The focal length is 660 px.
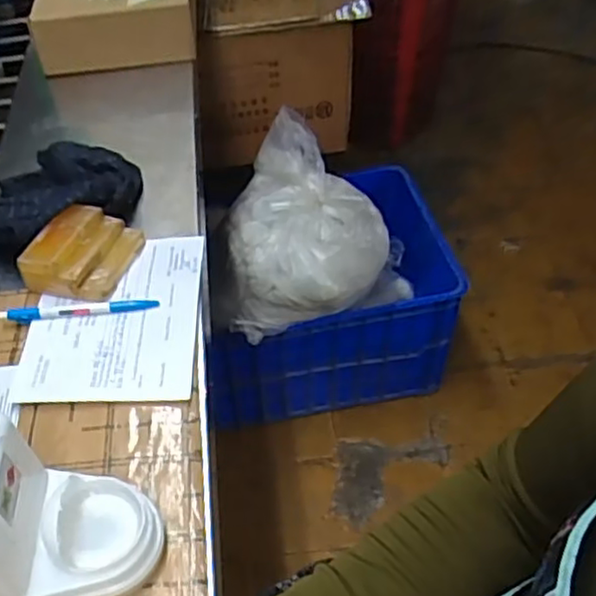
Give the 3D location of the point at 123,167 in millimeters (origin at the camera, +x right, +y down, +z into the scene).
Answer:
(-188, -138, 722)

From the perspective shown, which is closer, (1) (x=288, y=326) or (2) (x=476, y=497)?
(2) (x=476, y=497)

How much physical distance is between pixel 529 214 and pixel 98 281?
5.602ft

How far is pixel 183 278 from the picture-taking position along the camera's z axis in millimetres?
626

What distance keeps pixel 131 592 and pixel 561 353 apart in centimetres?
140.3

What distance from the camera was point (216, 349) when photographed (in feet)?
3.96

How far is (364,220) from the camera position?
1.08 meters

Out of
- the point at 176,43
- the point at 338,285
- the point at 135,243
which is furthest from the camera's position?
the point at 338,285

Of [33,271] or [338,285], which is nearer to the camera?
[33,271]

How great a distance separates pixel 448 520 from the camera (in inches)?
16.14

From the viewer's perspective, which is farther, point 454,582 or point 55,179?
point 55,179

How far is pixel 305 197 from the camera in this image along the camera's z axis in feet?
3.87

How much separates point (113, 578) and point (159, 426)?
13.6 cm

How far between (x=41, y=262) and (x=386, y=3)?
1.58m

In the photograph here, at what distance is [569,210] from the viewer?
82.18 inches

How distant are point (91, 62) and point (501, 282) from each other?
47.48 inches

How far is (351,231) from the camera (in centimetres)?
112.2

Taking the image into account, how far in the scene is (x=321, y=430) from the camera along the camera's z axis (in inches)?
56.81

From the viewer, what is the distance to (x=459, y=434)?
1.44m

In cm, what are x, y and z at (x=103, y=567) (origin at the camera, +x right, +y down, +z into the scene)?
(-12.2, 16.8, 38.9)

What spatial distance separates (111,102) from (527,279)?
1.25m

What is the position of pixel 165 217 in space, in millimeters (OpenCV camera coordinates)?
(-141, -83, 704)

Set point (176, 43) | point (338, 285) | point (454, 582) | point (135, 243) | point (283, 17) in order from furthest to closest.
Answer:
point (283, 17) → point (338, 285) → point (176, 43) → point (135, 243) → point (454, 582)
